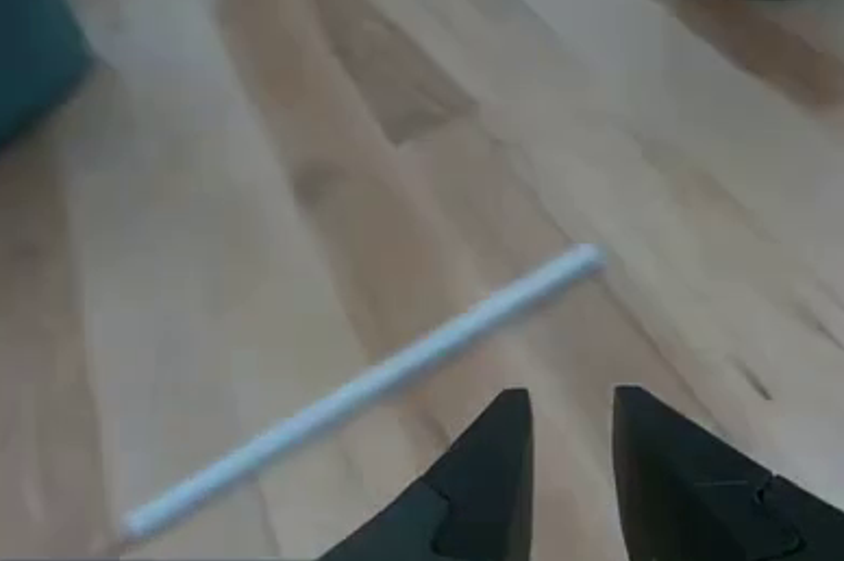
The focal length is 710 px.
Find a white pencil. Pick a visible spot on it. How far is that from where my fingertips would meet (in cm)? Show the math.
Where the fingertips would meet: at (572, 411), depth ~ 10.9 cm
White pencil: at (577, 264), depth ~ 23.3 cm
Forward = object depth - fingertip depth = 23.3 - 10.9 = 12.4 cm
Right of the fingertips ~ 1.4 cm
Down from the fingertips ~ -2.7 cm
Total distance = sqrt(forward**2 + right**2 + down**2) = sqrt(12.4**2 + 1.4**2 + (-2.7)**2) = 12.8 cm
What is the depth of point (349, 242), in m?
0.26
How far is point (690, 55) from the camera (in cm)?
28.5
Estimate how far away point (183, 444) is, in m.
0.22
